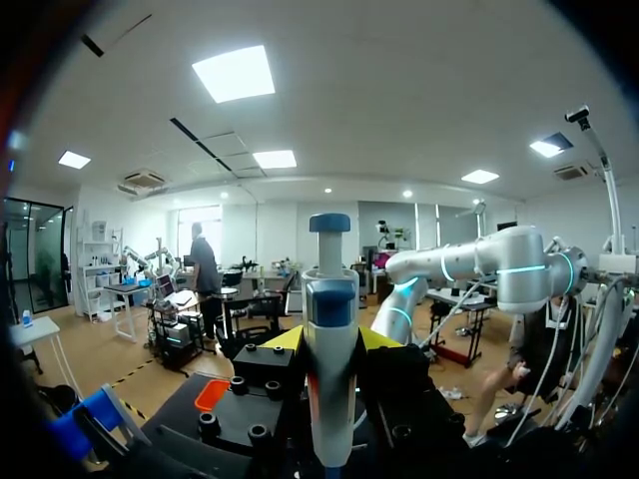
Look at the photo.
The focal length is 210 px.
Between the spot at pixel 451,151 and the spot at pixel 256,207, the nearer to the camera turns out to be the spot at pixel 451,151.
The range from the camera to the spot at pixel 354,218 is 5.28 m.
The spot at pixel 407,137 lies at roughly 2.28 m from the camera.
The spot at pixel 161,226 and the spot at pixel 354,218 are 5.39 m apart.
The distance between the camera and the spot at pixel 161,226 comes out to 4.52 m.
